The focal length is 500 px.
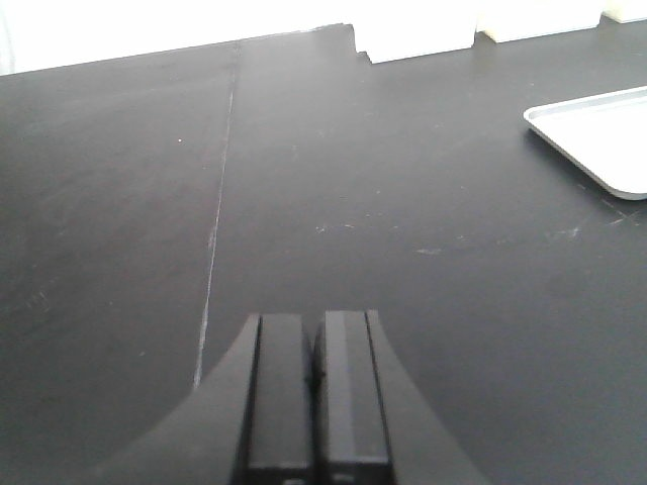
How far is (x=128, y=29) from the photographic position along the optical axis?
769 millimetres

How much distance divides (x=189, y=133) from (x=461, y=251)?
0.325 meters

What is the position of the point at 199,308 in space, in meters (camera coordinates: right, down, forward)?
(-0.071, 0.054, 0.305)

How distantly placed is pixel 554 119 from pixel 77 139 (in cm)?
48.1

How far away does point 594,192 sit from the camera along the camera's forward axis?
35.0 centimetres

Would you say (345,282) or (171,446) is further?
(345,282)

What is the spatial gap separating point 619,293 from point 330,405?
252mm

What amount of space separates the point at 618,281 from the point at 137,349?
0.275 metres

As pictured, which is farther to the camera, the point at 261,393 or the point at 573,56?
the point at 573,56

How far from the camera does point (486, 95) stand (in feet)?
1.652

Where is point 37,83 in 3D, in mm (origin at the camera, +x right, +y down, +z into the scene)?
(-405, -203, 726)

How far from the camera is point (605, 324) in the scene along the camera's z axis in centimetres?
25.9

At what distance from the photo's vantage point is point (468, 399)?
0.233m

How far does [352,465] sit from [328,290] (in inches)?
9.19

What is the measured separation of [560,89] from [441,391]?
37.7 centimetres

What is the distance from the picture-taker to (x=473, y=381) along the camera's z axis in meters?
0.241

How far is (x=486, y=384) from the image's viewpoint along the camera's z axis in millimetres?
239

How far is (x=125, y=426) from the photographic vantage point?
0.244 m

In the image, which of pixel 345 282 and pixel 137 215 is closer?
pixel 345 282

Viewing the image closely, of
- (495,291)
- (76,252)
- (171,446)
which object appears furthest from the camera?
(76,252)

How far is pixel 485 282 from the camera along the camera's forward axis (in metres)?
0.293

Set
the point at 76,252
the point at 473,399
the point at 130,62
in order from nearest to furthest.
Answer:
the point at 473,399
the point at 76,252
the point at 130,62

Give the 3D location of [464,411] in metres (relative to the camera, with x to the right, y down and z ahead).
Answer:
(0.069, 0.087, 0.229)
